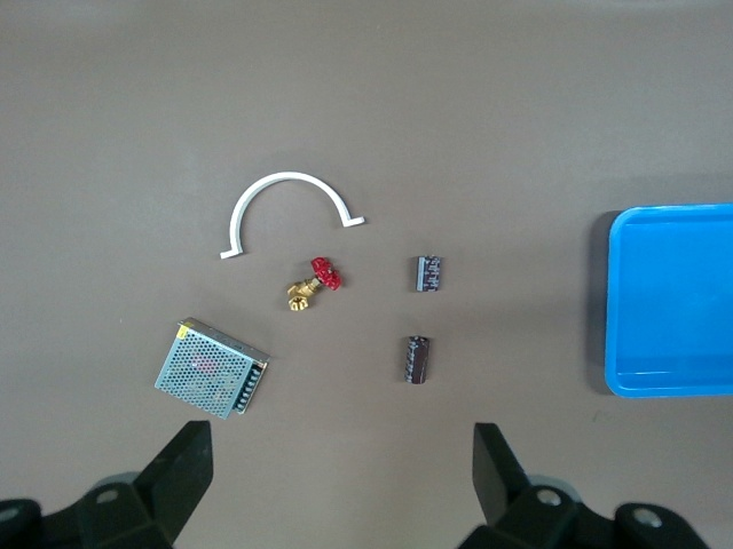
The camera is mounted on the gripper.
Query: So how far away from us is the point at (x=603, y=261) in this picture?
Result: Looks like 621 mm.
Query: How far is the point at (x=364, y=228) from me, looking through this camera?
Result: It's 618 mm away.
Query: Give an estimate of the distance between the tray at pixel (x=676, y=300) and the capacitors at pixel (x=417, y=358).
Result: That's roughly 378 mm.
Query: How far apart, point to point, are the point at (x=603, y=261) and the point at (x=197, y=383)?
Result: About 594 mm.
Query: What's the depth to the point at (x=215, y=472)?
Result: I'd say 668 mm.
